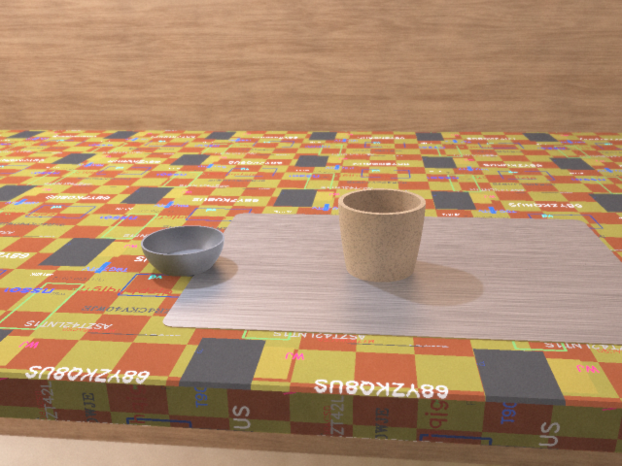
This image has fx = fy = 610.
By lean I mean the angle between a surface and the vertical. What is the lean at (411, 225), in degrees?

4

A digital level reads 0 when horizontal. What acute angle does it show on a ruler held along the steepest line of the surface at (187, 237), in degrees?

68

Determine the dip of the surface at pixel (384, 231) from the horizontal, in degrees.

86

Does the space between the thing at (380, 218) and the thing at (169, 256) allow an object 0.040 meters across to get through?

Yes

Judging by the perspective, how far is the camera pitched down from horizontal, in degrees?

20

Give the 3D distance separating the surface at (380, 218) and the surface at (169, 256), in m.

0.145

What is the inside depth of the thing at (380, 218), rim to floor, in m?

0.048

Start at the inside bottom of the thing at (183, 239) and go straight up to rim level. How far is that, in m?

0.016

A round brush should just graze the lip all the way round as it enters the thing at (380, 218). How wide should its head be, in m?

0.053

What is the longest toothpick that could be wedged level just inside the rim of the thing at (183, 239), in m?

0.057

